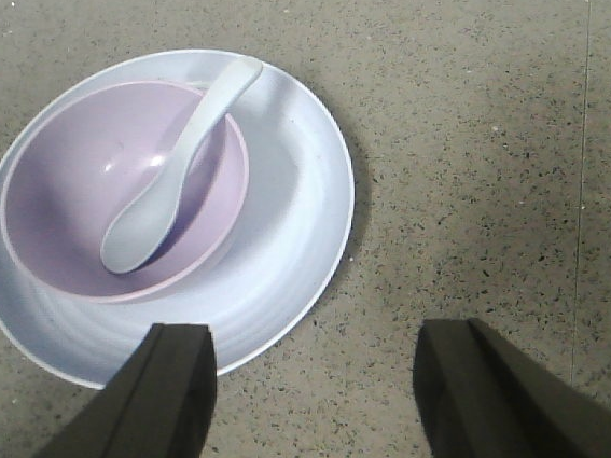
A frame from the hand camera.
how far between the surface at <268, 69> and the spoon at <175, 160>
Report lengths in cm.
9.6

how far between the bowl at <67, 160> and the plate at <293, 247>
Report lengths in cm.
14.7

how far between the surface at <161, 448> and the surface at <177, 350>
Report lengths in cm.
2.8

how far between the surface at <162, 262> and the surface at <333, 45>
Report lengths in cm.
20.4

how far between the surface at <252, 77> and the surface at <114, 214>
Report lengths in cm.
12.6

